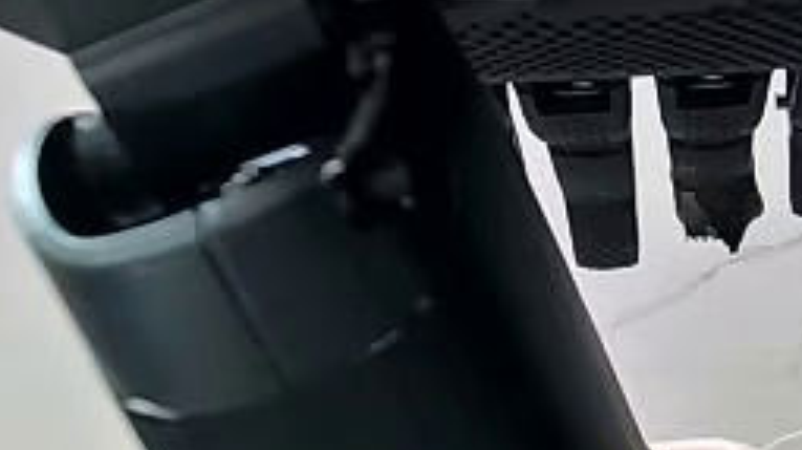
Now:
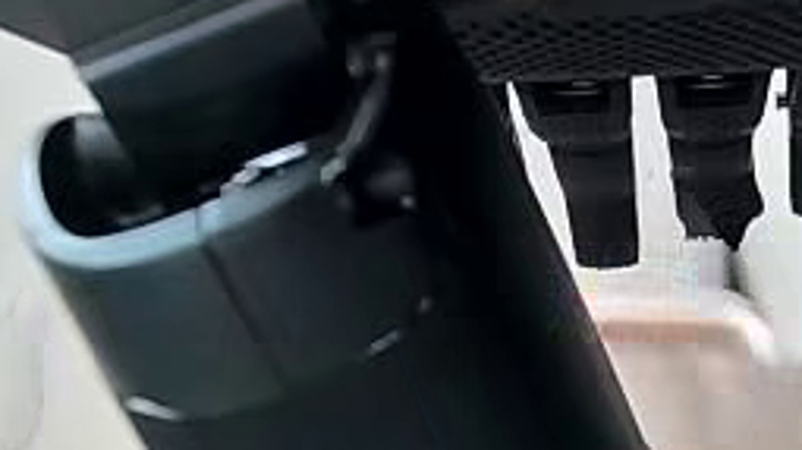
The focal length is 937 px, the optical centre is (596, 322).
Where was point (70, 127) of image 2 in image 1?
on the gripper
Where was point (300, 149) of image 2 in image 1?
on the gripper
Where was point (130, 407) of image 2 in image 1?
on the gripper
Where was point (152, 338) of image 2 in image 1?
on the gripper
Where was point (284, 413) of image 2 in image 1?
on the gripper
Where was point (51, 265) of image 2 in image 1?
on the gripper
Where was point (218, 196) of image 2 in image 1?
on the gripper
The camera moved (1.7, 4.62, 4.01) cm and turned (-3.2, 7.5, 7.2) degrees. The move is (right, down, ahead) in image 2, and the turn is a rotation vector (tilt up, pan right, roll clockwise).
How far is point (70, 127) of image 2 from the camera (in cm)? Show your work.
Same point in image 1: it moves with the camera, so can't triangulate
Depth by eye ~ 5.8 cm
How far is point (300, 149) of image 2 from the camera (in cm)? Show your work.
Same point in image 1: it moves with the camera, so can't triangulate
Depth by eye ~ 5.6 cm
